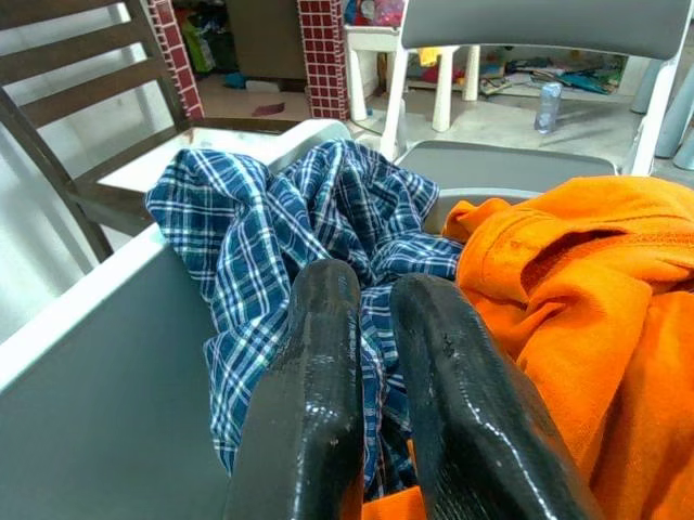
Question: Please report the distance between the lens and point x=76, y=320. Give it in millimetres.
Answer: 228 millimetres.

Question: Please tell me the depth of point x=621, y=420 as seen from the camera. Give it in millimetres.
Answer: 114 millimetres.

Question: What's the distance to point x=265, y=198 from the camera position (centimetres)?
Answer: 23.1 centimetres.

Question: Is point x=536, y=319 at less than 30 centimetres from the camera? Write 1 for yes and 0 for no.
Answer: 1

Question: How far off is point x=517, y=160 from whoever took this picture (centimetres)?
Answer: 82.4 centimetres.

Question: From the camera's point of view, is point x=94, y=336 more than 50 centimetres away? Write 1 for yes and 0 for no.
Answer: 0

